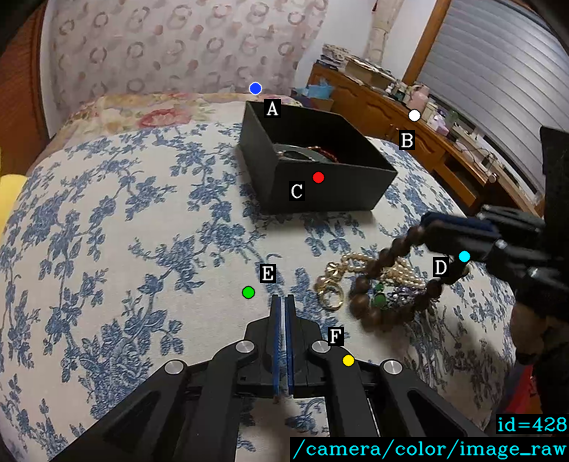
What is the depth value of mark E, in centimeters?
Along the camera's viewing axis, mark E is 14.5 centimetres out.

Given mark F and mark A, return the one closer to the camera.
Between mark F and mark A, the one more in the foreground is mark F.

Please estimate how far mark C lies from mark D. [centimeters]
A string stretched from mark C to mark D would measure 12.1 centimetres.

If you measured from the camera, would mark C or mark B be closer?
Comparing mark C with mark B, the nearer to the camera is mark C.

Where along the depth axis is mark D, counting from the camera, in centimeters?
From where the picture was taken, mark D is about 9.9 centimetres away.

